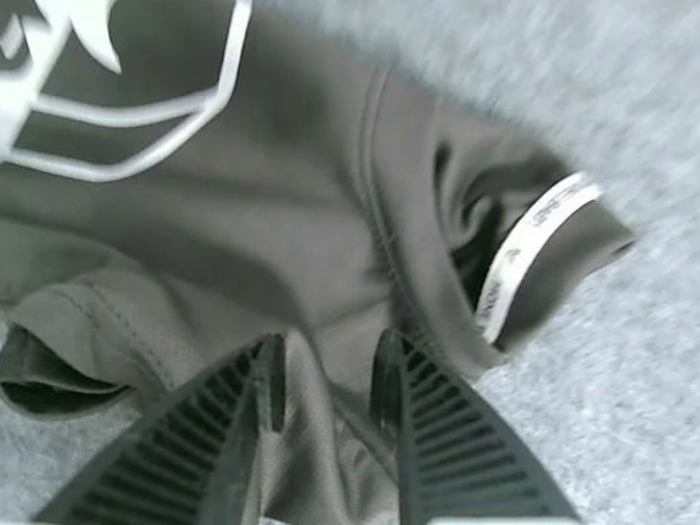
Input: Let me know the depth of the spot at pixel (652, 15).
A. 208 millimeters B. 107 millimeters
Output: A
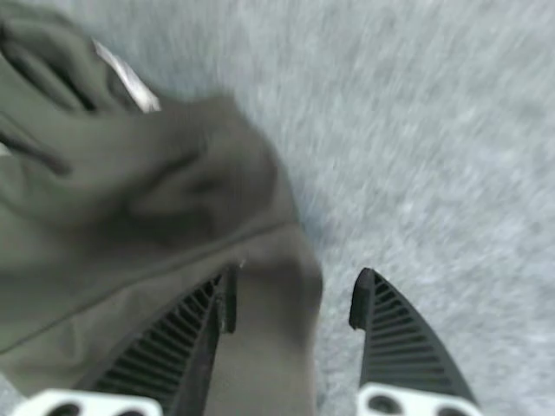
Input: Let me know the depth of the spot at pixel (113, 394).
A. 165 millimeters B. 77 millimeters
Output: B
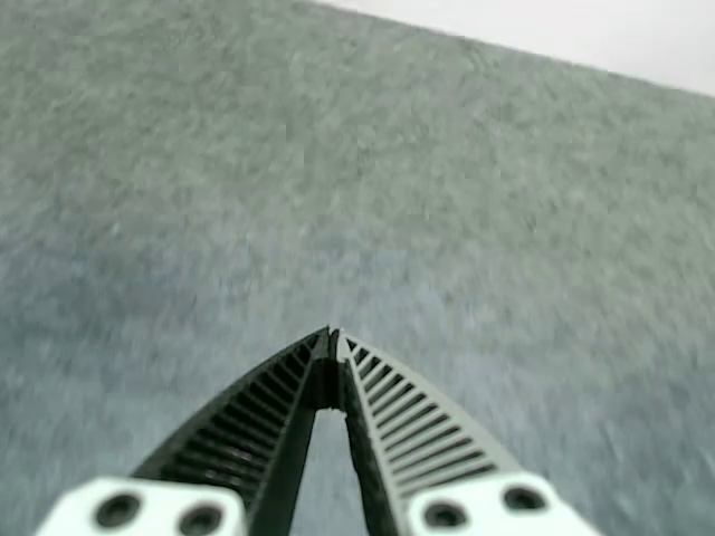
Input: Let me know the depth of the spot at pixel (566, 232).
A. 295 millimeters B. 197 millimeters C. 131 millimeters D. 443 millimeters
Output: A
